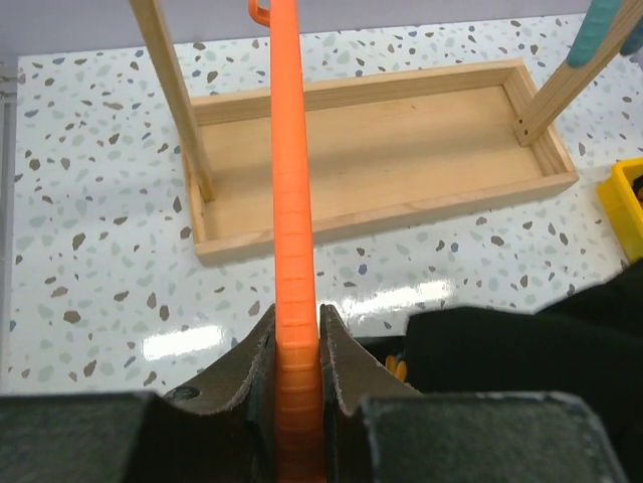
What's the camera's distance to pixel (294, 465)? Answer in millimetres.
92 mm
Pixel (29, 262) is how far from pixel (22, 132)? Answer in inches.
8.0 in
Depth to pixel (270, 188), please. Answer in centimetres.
57.5 cm
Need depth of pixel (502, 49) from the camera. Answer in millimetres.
733 mm
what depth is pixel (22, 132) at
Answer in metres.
0.567 m
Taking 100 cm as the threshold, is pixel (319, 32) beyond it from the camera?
no
